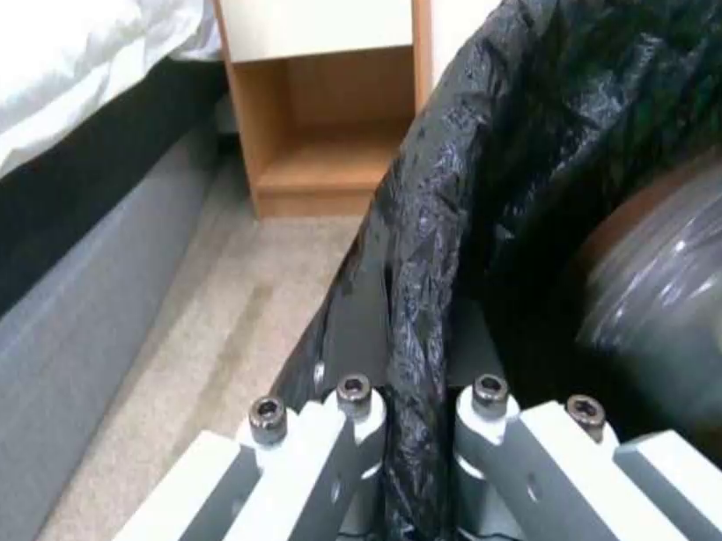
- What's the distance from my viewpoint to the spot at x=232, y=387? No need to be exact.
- I'd estimate 0.68 meters.
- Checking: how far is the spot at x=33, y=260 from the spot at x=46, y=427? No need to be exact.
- About 0.17 meters.
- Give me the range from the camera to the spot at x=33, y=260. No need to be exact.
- That's 0.57 meters.
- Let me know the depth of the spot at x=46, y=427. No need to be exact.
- Around 0.56 meters.
